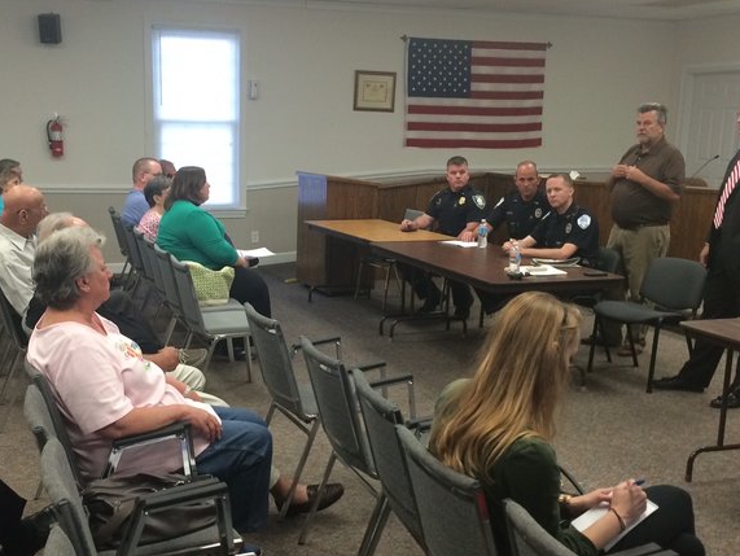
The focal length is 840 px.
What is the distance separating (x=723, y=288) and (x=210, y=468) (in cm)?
357

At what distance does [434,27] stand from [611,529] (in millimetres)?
8568

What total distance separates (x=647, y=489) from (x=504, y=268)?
317 centimetres

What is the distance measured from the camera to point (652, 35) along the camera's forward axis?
1131cm

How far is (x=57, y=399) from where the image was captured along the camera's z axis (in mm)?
2420

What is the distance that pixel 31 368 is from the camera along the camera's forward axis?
2.41 meters

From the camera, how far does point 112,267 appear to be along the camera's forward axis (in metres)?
8.57

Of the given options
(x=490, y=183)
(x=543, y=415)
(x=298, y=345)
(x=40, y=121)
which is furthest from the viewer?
(x=490, y=183)

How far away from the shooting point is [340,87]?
951 cm

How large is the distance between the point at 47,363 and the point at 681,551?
183cm

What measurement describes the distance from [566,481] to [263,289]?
2.75m

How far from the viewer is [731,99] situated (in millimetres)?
10702

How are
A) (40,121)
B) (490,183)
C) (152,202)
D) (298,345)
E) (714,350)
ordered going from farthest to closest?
(490,183) > (40,121) > (152,202) > (714,350) > (298,345)

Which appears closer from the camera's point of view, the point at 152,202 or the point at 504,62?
the point at 152,202

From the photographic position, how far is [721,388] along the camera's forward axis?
17.6ft

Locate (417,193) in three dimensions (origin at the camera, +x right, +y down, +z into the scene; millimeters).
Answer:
(486, -867, 8782)

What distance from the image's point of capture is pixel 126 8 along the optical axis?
8248 millimetres

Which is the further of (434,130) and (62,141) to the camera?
(434,130)

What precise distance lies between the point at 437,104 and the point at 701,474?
6.83m

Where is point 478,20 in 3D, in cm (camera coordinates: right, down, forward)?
(126, -303, 1011)

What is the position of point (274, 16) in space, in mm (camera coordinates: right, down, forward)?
(-1028, -2790, 8999)

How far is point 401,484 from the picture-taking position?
7.72ft

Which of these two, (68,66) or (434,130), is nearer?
(68,66)
